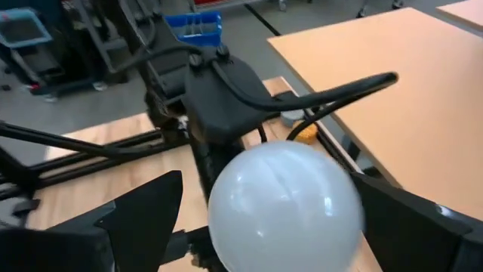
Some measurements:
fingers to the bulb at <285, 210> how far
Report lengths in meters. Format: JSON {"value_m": 0.025}
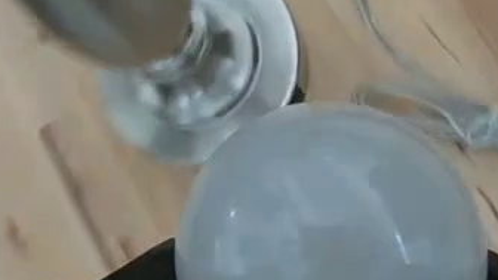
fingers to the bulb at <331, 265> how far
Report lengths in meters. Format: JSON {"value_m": 0.034}
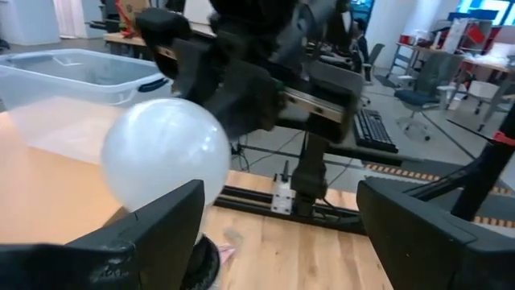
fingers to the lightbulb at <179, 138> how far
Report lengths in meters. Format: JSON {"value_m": 0.075}
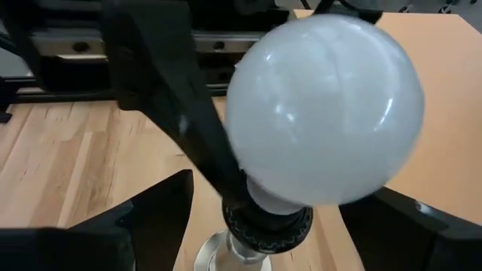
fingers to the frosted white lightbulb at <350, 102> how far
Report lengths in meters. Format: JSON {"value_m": 0.056}
